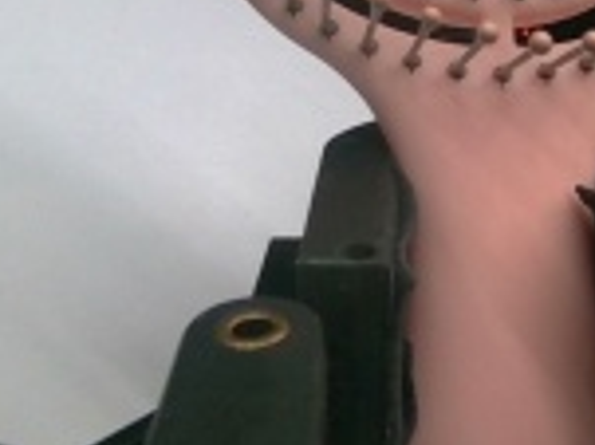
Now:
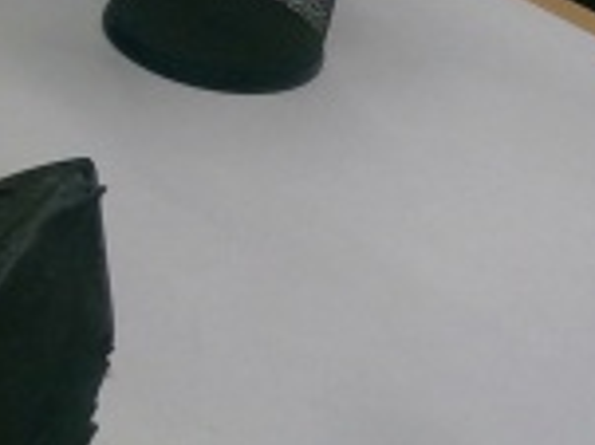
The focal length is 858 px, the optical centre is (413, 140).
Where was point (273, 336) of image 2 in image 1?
out of view
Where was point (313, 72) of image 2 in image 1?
hidden
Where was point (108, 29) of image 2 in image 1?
hidden
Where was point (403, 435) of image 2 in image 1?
out of view
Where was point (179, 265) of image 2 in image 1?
out of view
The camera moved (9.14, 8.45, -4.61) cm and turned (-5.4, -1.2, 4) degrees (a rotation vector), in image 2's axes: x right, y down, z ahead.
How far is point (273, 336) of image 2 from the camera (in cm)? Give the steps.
In image 1: out of view, so can't triangulate
Depth ~ 20.7 cm
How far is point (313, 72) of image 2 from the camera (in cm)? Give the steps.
In image 1: hidden, so can't triangulate
Depth ~ 32.3 cm
